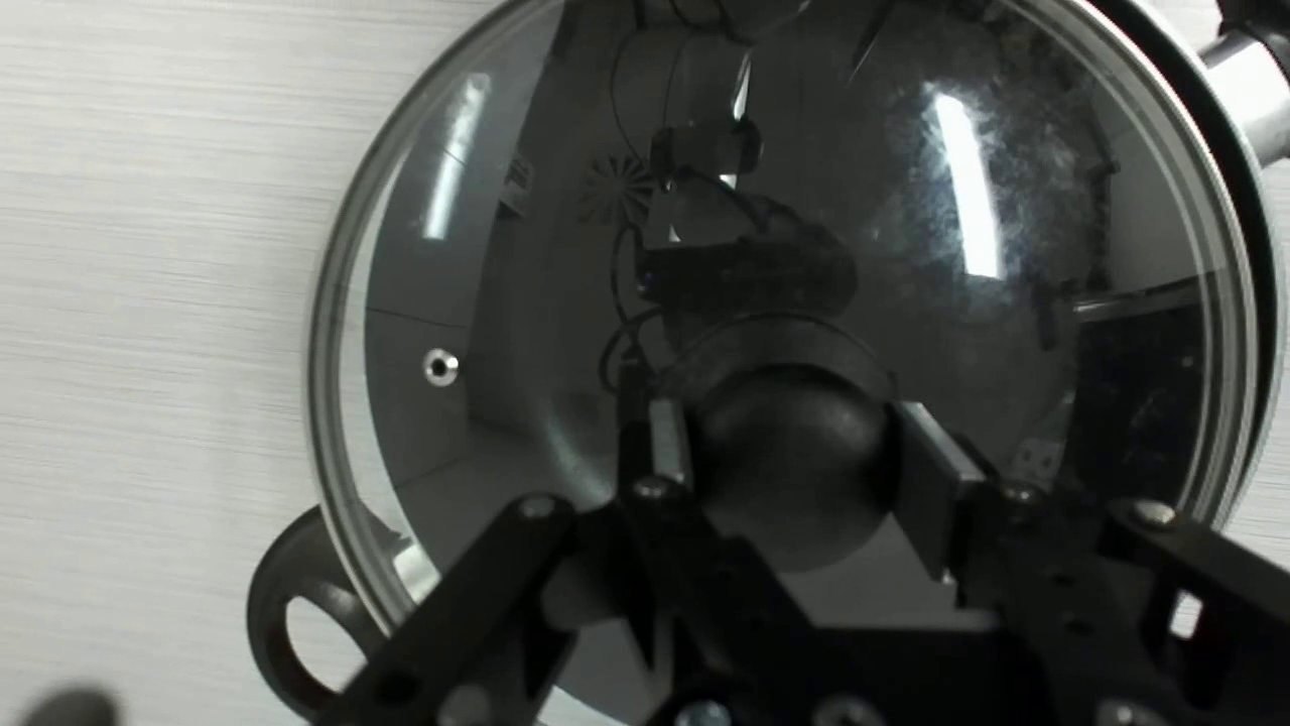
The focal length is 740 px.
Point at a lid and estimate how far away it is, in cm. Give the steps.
Pixel: (889, 193)
Edge pixels: (312, 331), (1231, 211)
Size in the image = sqrt((1231 - 312)**2 + (331 - 211)**2) = 927 px
Physical size ~ 24.0 cm
Depth = focal length * physical size / size in the image = 740 * 24.0 / 927 = 19.2 cm
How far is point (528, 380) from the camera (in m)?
0.21
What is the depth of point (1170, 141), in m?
0.18
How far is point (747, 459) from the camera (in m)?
0.15
